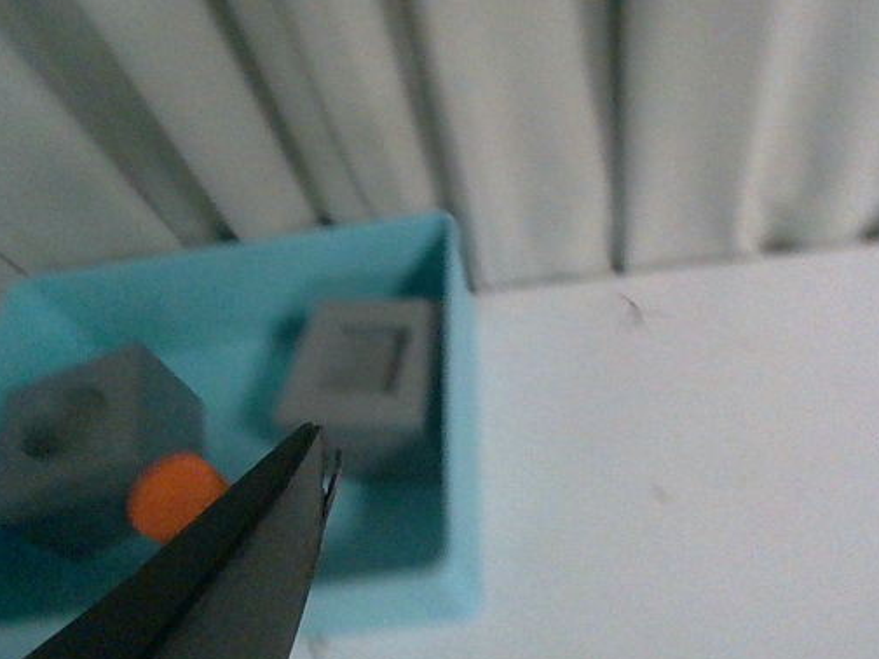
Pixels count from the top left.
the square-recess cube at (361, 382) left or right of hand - left
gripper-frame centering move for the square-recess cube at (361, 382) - left: 10.3 centimetres / down: 18.7 centimetres
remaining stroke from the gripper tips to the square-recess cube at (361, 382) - 24.1 centimetres
